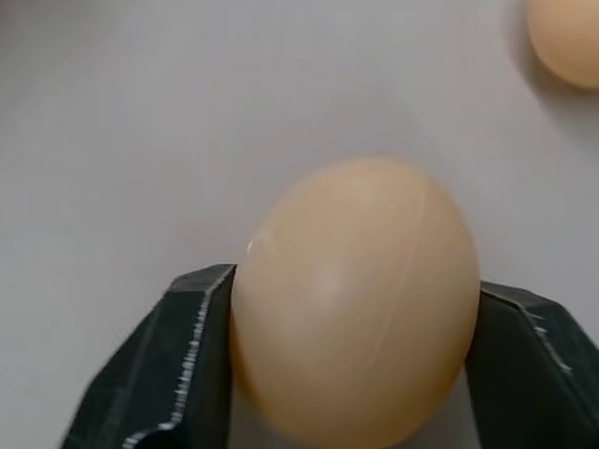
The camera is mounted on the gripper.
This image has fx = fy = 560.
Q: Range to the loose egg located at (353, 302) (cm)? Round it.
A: 7cm
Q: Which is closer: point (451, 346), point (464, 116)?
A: point (451, 346)
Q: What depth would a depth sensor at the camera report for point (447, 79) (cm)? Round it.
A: 13cm
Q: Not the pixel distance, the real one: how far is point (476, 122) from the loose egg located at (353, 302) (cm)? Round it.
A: 7cm
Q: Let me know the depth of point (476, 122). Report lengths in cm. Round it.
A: 13cm
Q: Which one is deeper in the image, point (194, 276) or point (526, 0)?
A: point (526, 0)
